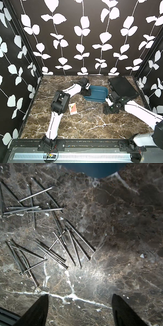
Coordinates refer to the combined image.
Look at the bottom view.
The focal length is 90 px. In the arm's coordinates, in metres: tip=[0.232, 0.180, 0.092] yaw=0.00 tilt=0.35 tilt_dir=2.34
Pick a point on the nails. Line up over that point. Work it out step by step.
Nails: pixel (74, 248)
Where the gripper would land: (90, 265)
Gap right in the picture: about -0.029 m
Gap up in the picture: about 0.030 m
Picture right, in the arm's axes = (cos(yaw), sin(yaw)) = (cos(0.00), sin(0.00)) = (1.000, 0.000)
Picture up, in the arm's axes = (-sin(yaw), cos(yaw)) = (0.000, 1.000)
Move = gap right * picture right + gap up * picture up = -0.029 * (1.000, 0.000) + 0.030 * (0.000, 1.000) = (-0.029, 0.030) m
Target = tip + move = (0.232, 0.180) + (-0.029, 0.030) = (0.203, 0.210) m
Length of the move = sqrt((-0.029)^2 + 0.030^2) = 0.042 m
Lined up before moving (within 0.02 m)? 0.042 >= 0.02, so no
